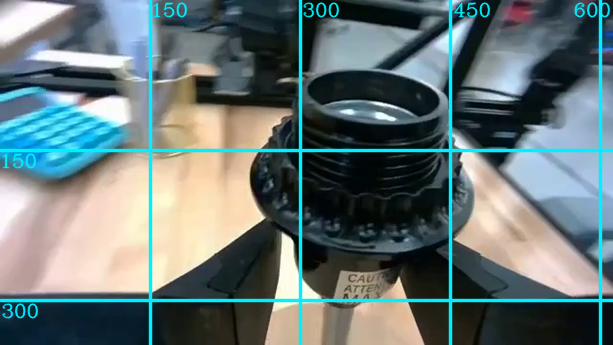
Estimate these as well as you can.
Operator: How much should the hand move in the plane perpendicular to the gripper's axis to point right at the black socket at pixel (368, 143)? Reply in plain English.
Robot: Shift it 0.00 metres right and 0.04 metres up.
